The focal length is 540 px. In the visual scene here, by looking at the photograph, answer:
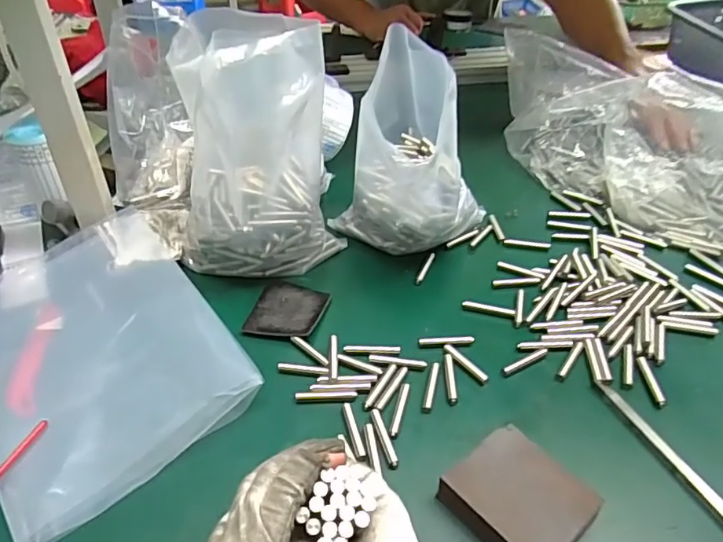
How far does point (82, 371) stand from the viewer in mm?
442

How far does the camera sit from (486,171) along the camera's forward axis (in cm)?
114.0

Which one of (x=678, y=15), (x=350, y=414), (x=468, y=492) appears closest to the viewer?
(x=468, y=492)

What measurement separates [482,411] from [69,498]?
0.299 metres

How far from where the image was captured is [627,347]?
0.482m

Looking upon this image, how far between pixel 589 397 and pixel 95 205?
0.492 metres

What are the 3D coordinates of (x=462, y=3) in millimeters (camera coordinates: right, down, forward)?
(236, -626, 1271)

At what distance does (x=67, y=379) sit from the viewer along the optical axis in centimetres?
43.8

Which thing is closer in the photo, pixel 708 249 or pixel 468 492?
pixel 468 492

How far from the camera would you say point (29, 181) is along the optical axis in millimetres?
609

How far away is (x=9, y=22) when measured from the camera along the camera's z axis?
42.2 cm

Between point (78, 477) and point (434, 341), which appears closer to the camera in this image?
point (78, 477)

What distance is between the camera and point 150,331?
0.470 metres

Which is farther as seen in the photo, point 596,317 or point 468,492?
point 596,317

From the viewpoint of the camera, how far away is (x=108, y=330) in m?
0.473

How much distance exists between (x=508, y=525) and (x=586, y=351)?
0.198 metres

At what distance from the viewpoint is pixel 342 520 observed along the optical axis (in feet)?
0.927

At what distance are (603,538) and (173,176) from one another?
0.532 m

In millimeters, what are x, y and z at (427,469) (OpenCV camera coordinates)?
(47, 141, 387)

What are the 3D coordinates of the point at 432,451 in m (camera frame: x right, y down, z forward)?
(0.052, 0.132, 0.398)

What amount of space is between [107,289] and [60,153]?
0.131 metres

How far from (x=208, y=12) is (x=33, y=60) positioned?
18.2 cm

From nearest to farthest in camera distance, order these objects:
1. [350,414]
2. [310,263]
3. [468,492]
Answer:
[468,492] → [350,414] → [310,263]
